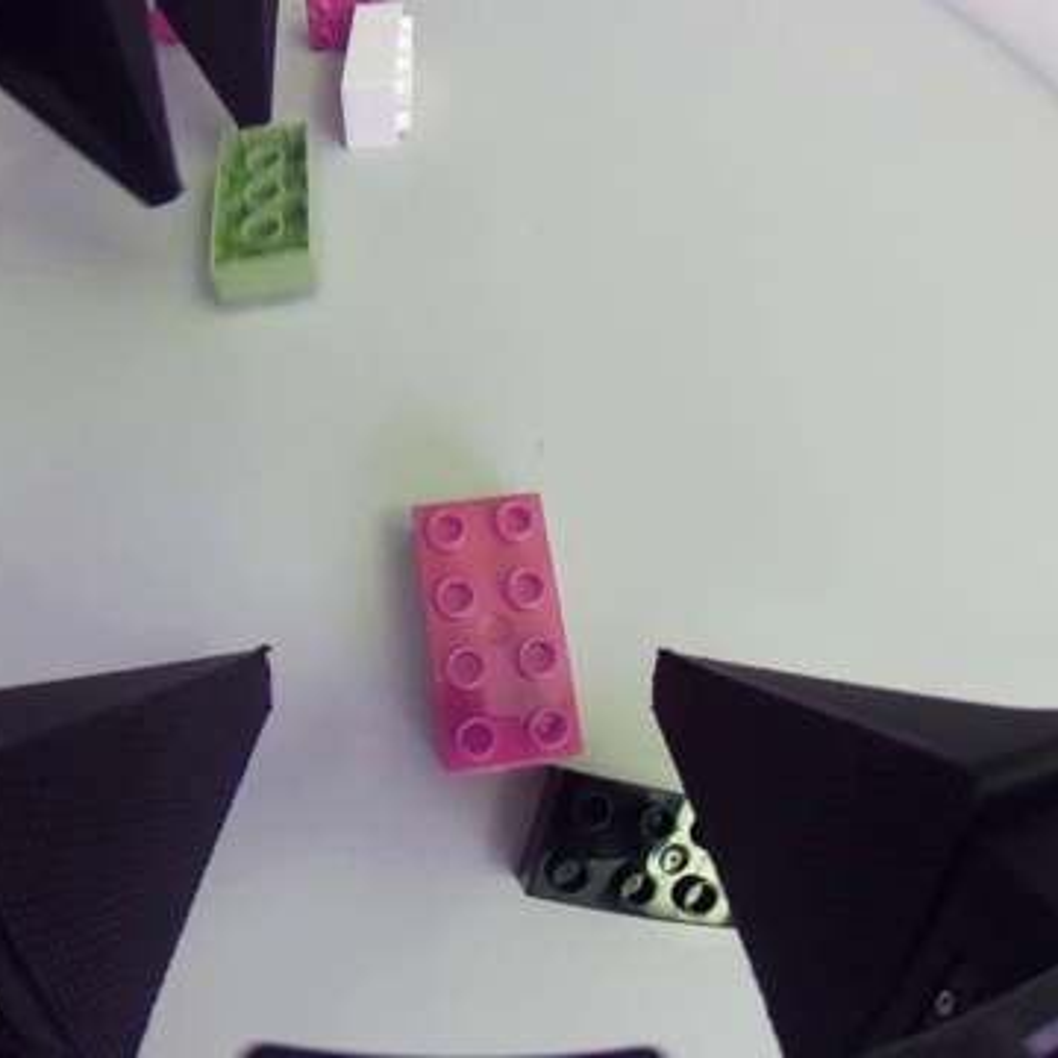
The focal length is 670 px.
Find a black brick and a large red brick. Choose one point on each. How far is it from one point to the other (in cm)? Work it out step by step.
Black brick: at (627, 847), depth ≈ 13.1 cm
Large red brick: at (498, 627), depth ≈ 14.9 cm
Difference in the image plane ≈ 5.6 cm
Depth difference = 14.9 − 13.1 = 1.8 cm
Distance = √(difference in the image plane² + depth difference²) = √(5.6² + 1.8²) = 5.9 cm
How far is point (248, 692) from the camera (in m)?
0.102
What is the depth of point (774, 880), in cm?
7.0
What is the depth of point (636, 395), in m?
0.191
